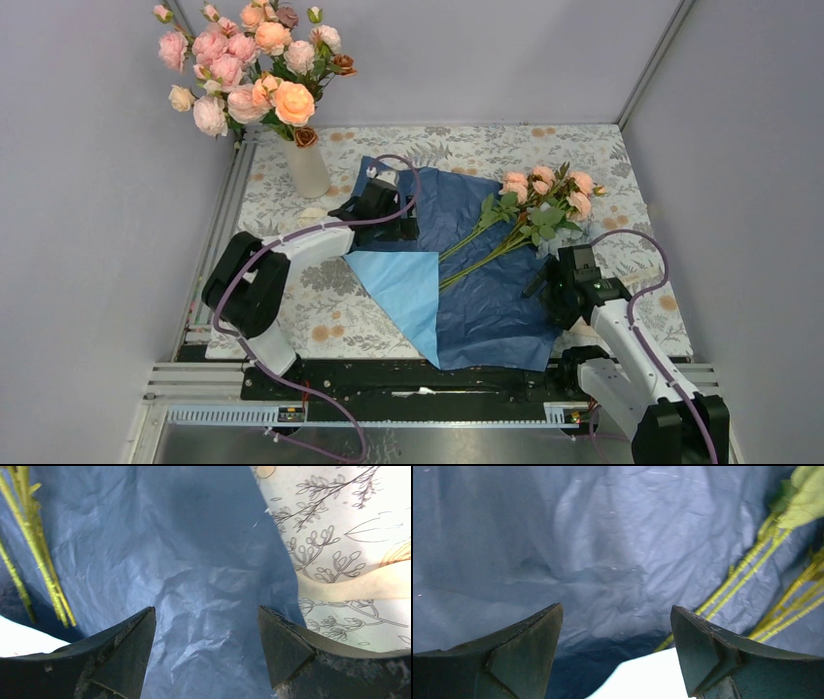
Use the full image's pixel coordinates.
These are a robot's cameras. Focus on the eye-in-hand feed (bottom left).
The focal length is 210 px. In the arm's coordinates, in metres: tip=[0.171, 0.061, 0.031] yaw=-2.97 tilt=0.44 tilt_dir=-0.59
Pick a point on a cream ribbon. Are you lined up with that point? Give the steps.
Cream ribbon: pixel (359, 587)
Going straight down, the gripper lands at: (216, 591)
Error right in the image ≈ 0.095 m
Error up in the image ≈ 0.020 m
Image right, in the arm's axes = (cos(yaw), sin(yaw)) = (cos(-2.97), sin(-2.97)) = (-0.985, -0.171)
Image up, in the arm's axes = (-sin(yaw), cos(yaw)) = (0.171, -0.985)
Move = error right · image right + error up · image up = 0.095 · (-0.985, -0.171) + 0.020 · (0.171, -0.985) = (-0.090, -0.036) m
Target = tip + move = (0.171, 0.061) + (-0.090, -0.036) = (0.081, 0.025) m
Distance to move = √((-0.090)² + (-0.036)²) = 0.097 m
Lined up (within 0.02 m)? 0.097 ≥ 0.02, so no
